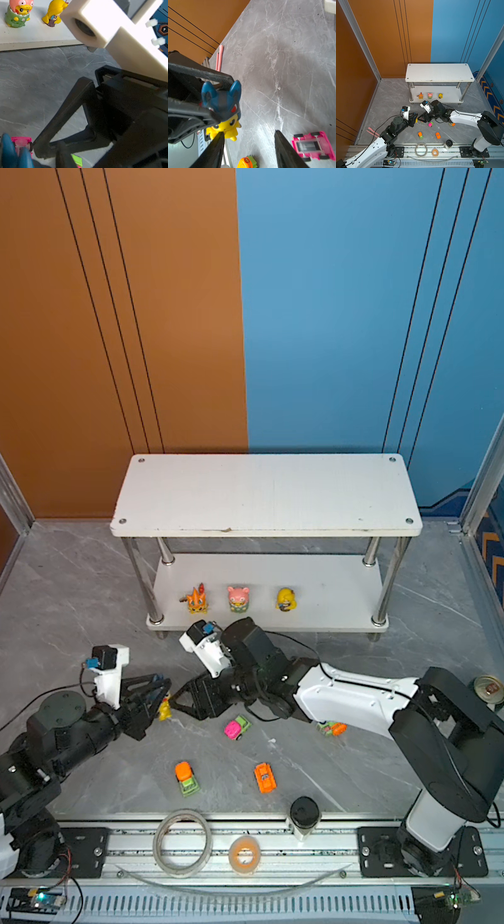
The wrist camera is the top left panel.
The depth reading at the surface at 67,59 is 17 inches.
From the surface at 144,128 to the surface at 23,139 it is 6 inches.
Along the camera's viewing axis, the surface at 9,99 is 11 inches out.
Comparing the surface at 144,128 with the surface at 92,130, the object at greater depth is the surface at 92,130.
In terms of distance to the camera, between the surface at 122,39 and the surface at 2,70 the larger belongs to the surface at 2,70.
